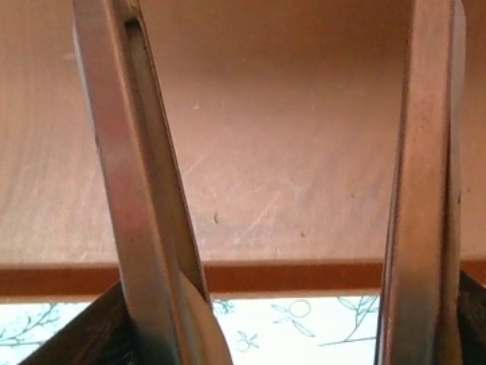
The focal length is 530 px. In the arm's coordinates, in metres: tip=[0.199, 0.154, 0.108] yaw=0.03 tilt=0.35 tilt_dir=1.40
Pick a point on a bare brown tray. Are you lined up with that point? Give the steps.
Bare brown tray: pixel (279, 28)
Spot straight below the gripper: (270, 168)
Error right in the picture ≈ 0.004 m
Error up in the picture ≈ 0.051 m
Picture right, in the arm's axes = (cos(yaw), sin(yaw)) = (cos(0.03), sin(0.03)) = (1.000, 0.030)
Picture up, in the arm's axes = (-sin(yaw), cos(yaw)) = (-0.030, 1.000)
Move = error right · picture right + error up · picture up = 0.004 · (1.000, 0.030) + 0.051 · (-0.030, 1.000) = (0.002, 0.051) m
Target = tip + move = (0.199, 0.154) + (0.002, 0.051) = (0.201, 0.205) m
Distance to move = √(0.002² + 0.051²) = 0.051 m
Lined up (within 0.02 m)? 0.051 ≥ 0.02, so no
